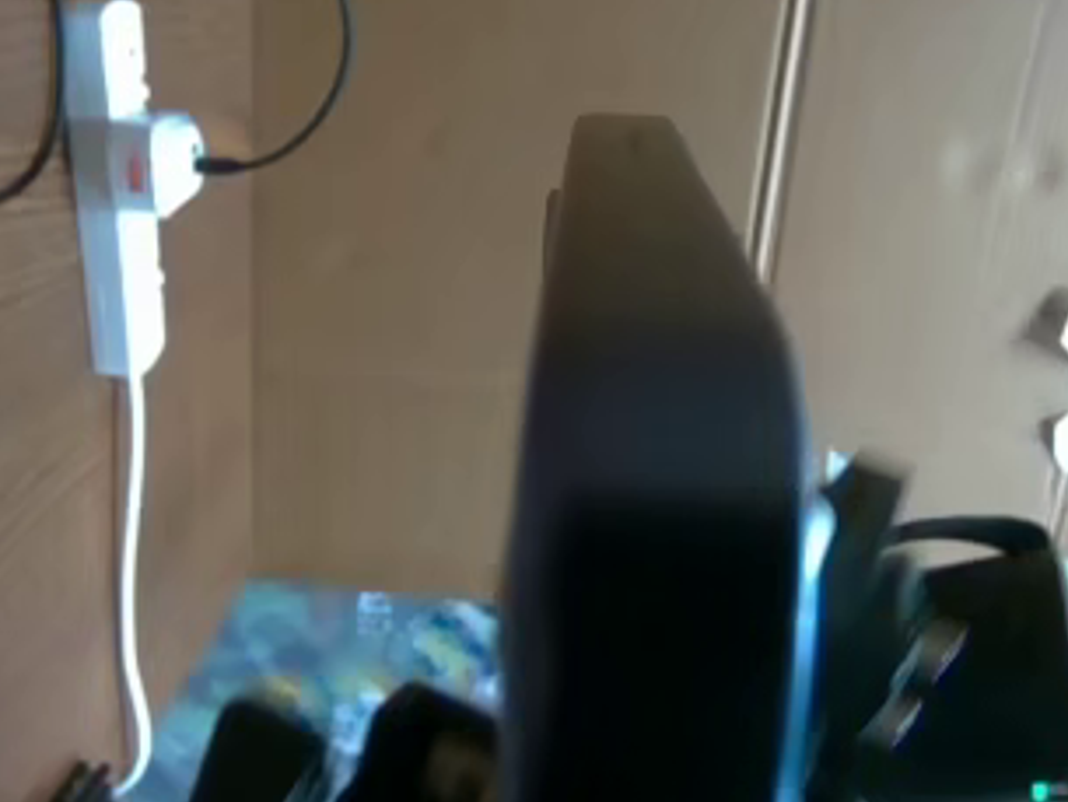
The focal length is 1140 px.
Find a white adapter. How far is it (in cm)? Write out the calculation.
Position in the image: (131, 148)
Endpoints: (75, 193), (197, 182)
Apparent span = √((197 - 75)² + (193 - 182)²) = 122 px
Actual span ≈ 6.5 cm
Depth = focal length × actual span / apparent span = 1140 × 6.5 / 122 = 60.7 cm
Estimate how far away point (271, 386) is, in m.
1.05
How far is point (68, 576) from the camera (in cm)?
66.1
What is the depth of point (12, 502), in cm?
58.1
